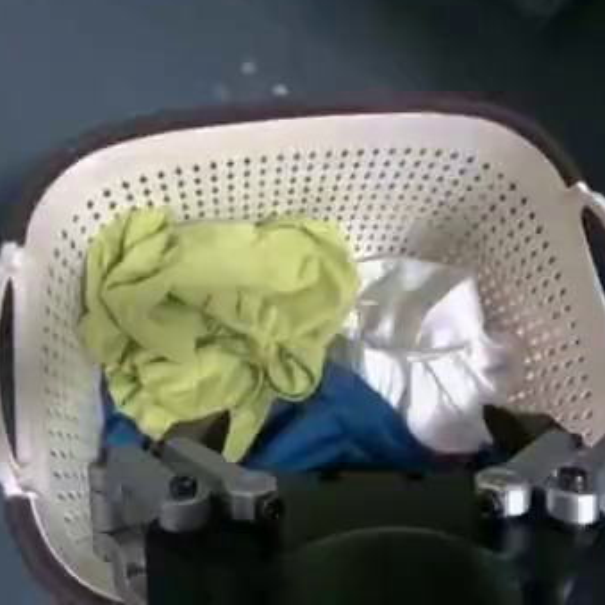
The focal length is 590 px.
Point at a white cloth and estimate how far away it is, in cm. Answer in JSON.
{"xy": [416, 345], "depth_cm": 48.9}
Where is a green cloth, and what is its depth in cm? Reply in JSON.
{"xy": [218, 298], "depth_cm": 45.2}
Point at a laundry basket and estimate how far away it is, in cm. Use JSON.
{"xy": [445, 181], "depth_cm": 49.1}
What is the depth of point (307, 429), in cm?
46.7
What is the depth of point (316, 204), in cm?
51.2
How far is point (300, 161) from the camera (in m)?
0.455
